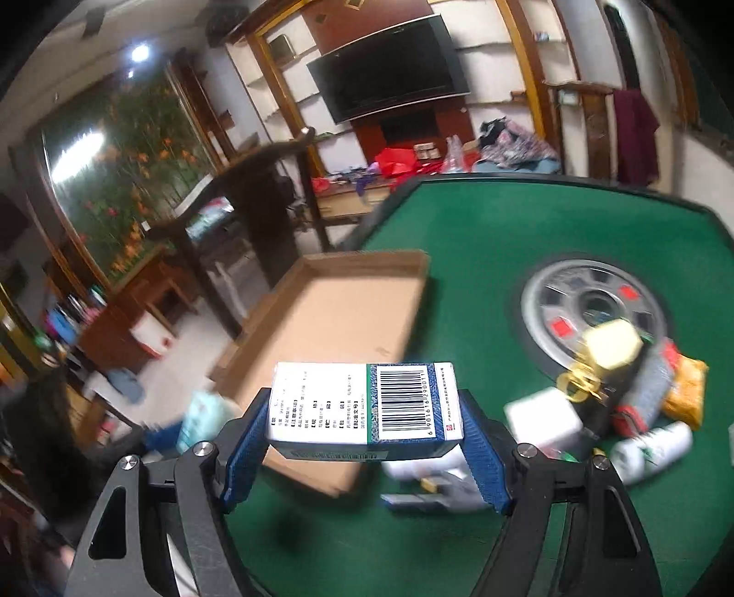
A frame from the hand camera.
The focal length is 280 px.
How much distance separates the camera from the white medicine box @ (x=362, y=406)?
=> About 4.0 inches.
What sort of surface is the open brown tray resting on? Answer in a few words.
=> A green table top
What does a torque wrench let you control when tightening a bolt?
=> How much turning force is applied
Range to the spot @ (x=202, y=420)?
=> About 5.3 inches.
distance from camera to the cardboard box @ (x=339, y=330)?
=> About 14.0 inches.
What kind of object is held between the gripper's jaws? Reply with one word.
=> Box
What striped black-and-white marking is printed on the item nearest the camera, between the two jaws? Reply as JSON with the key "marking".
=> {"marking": "barcode"}
